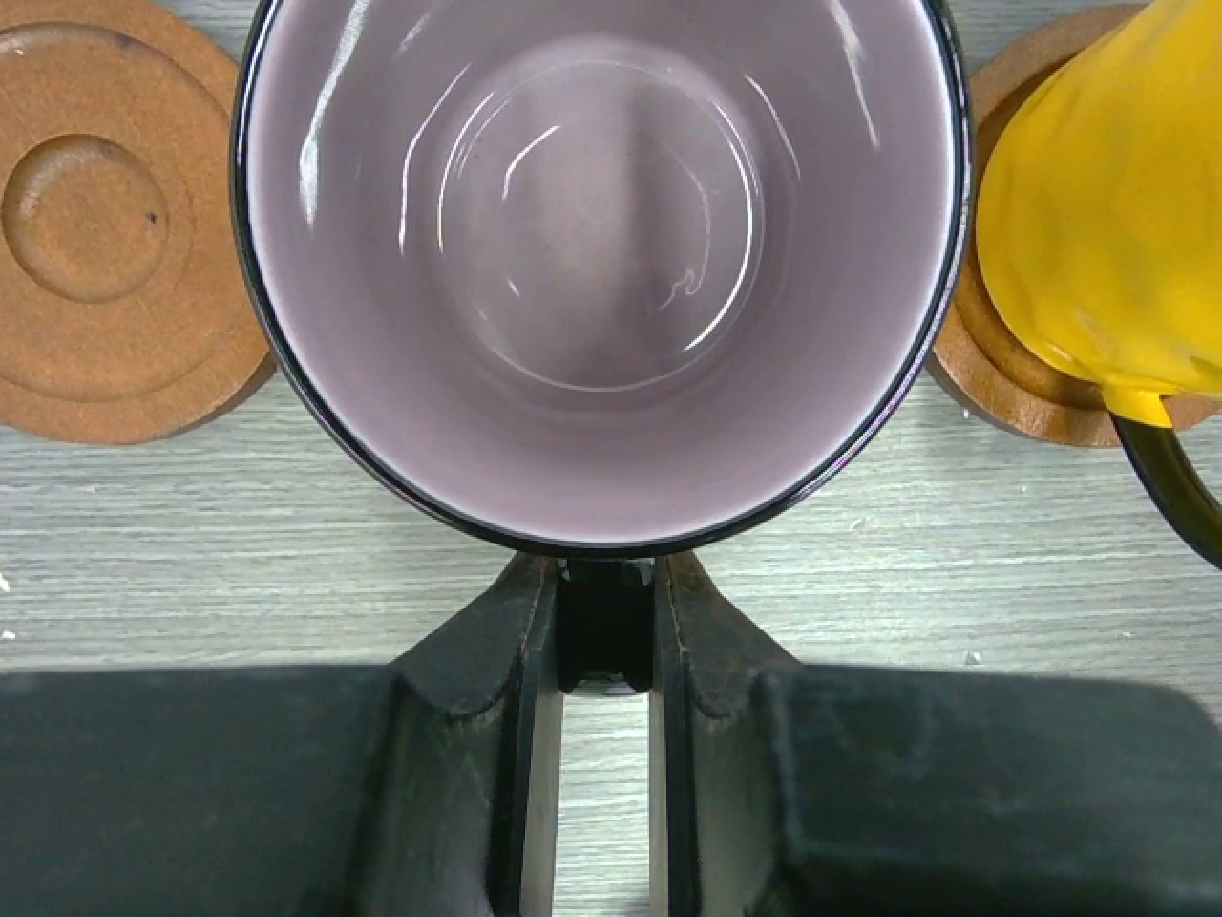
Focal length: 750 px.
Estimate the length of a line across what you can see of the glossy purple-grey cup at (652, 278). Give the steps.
Actual span ≈ 8.3 cm
Endpoints: (249, 278), (953, 278)
Span in the image = 953 - 249 = 704 px
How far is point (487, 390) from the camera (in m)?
0.113
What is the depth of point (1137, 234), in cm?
12.7
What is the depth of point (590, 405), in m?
0.118
